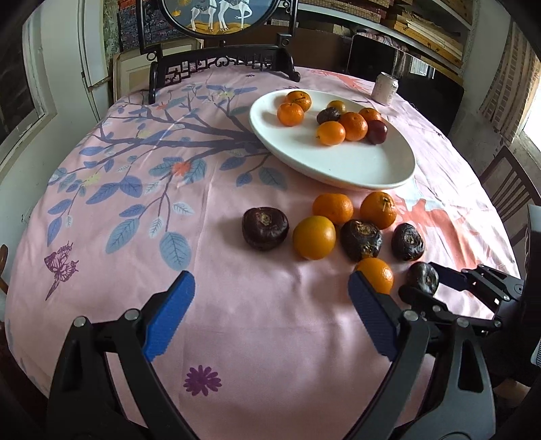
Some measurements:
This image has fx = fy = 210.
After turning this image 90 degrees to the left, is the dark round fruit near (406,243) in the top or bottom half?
top
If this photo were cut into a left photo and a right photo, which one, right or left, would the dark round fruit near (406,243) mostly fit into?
right
